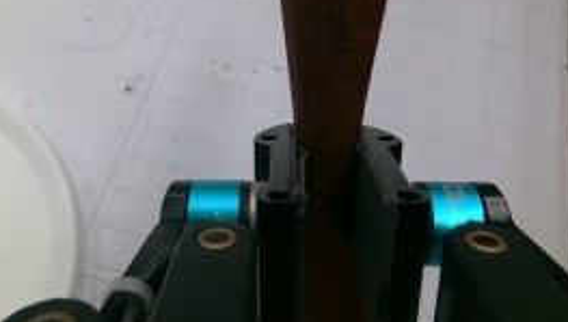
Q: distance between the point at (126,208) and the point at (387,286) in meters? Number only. 0.196
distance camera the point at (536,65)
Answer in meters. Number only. 0.299
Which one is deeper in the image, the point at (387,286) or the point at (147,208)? point at (147,208)
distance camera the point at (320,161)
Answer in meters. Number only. 0.087
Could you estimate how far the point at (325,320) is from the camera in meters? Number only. 0.096
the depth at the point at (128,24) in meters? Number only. 0.288
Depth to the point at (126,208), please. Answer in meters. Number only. 0.244
